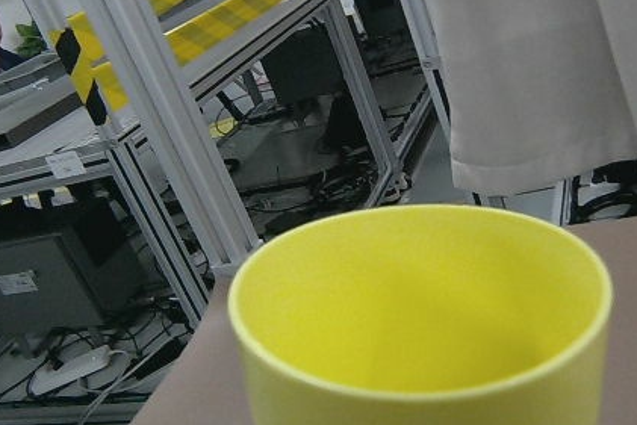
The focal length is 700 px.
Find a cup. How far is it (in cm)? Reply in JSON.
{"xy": [424, 341], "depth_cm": 16.4}
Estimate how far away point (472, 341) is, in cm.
15.9
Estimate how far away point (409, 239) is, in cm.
16.3
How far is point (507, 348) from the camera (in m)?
0.15
